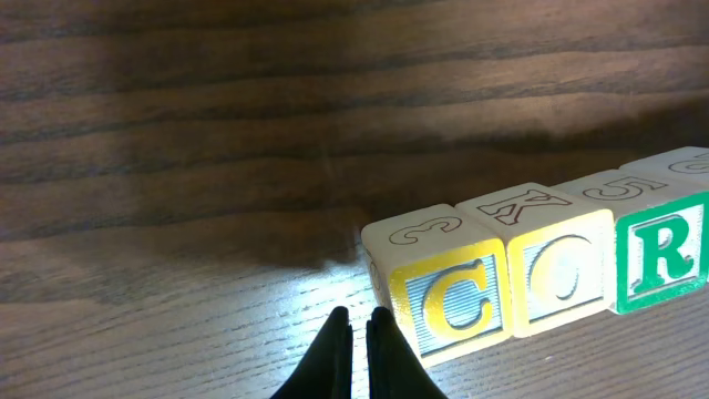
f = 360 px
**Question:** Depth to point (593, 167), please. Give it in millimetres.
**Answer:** Roughly 120 millimetres.

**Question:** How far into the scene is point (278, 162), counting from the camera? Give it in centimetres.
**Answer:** Roughly 10.0 centimetres.

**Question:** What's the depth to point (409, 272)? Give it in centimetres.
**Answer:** Roughly 8.4 centimetres.

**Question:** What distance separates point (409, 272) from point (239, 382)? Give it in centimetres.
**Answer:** Roughly 7.3 centimetres.

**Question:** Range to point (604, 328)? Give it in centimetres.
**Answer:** Roughly 14.0 centimetres.

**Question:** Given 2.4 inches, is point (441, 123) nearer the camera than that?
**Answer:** No.

